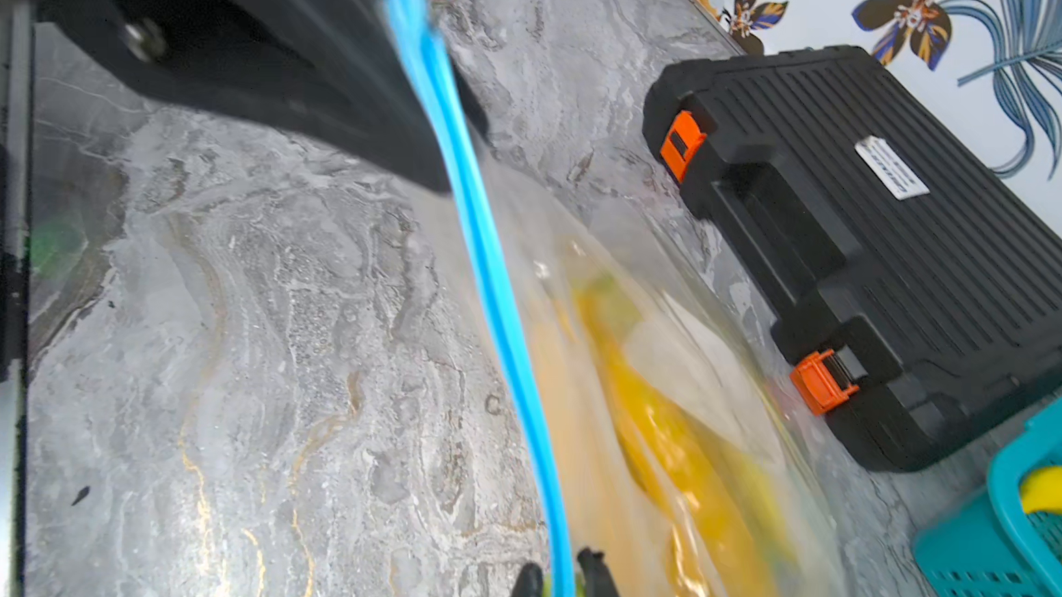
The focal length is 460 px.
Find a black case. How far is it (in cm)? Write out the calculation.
Position in the image: (937, 282)
Edge pixels: (778, 55), (1011, 414)
Span in pixels = √((1011 - 778)² + (414 - 55)²) = 428 px
Actual span ≈ 35.2 cm
Depth = focal length · actual span / span in pixels = 460 · 35.2 / 428 = 37.8 cm
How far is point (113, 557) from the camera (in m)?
0.237
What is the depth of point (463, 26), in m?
0.517
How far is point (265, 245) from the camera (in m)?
0.338
